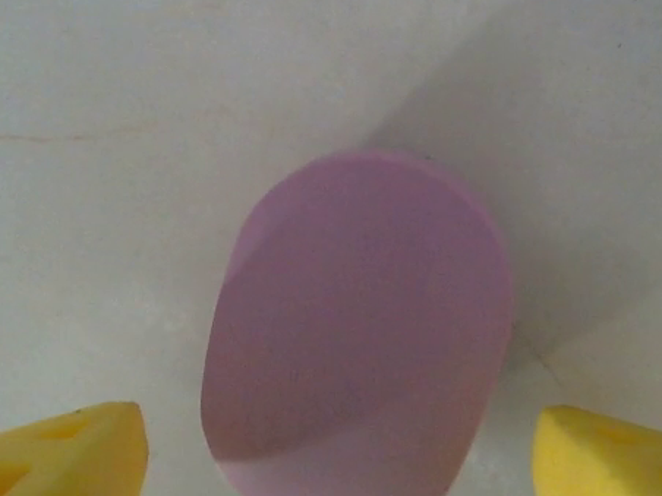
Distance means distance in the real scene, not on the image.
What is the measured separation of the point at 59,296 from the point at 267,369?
0.197 ft

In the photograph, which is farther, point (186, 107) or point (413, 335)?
point (186, 107)

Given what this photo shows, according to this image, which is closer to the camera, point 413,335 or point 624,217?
point 413,335

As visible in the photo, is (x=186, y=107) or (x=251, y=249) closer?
(x=251, y=249)

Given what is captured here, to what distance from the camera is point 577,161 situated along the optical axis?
0.091m

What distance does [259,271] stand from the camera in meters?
0.075

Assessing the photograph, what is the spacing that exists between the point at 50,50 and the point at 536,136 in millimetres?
87

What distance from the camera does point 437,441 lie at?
7.2 centimetres

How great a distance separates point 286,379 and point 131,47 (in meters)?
0.065

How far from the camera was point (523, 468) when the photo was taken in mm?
105

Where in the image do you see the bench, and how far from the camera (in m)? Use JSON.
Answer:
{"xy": [85, 51], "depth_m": 0.101}

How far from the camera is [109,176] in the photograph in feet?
0.348

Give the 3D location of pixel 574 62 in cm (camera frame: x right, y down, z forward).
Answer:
(3.8, -2.9, 8.7)

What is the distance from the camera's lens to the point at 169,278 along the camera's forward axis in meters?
0.109

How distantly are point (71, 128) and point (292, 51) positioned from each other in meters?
0.044

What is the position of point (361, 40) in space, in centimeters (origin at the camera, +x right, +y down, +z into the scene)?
(0.5, -3.4, 9.2)

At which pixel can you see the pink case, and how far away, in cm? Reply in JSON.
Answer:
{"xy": [356, 337], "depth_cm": 7.1}

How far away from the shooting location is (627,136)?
8.9 cm

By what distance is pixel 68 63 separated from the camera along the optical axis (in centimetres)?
10.2
